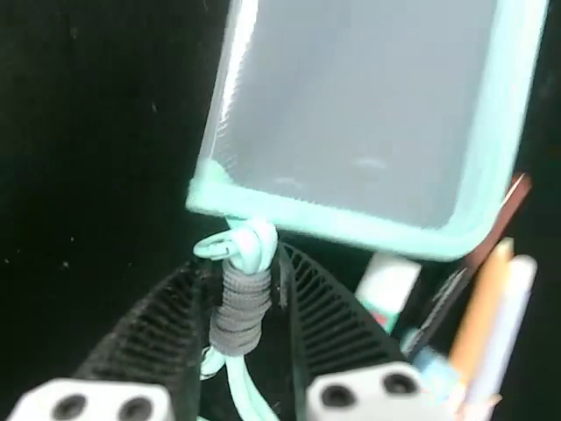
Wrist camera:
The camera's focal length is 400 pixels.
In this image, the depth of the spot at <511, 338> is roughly 19 centimeters.
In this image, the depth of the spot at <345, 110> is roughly 18 centimeters.
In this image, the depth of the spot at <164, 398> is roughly 7 centimeters.
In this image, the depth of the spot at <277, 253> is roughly 12 centimeters.
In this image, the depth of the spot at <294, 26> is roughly 18 centimeters.
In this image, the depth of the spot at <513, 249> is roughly 20 centimeters.
